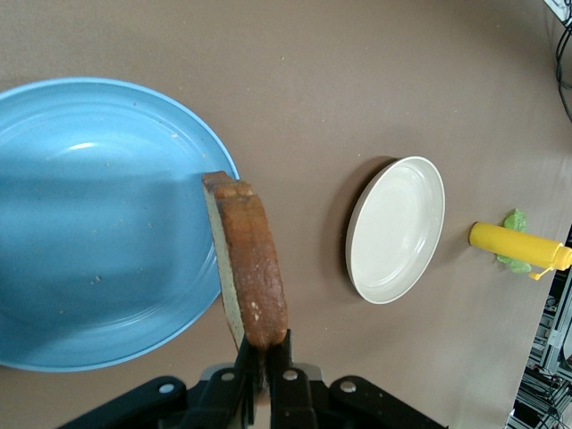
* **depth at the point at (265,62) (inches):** 12
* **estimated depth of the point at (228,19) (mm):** 271
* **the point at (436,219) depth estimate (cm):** 51
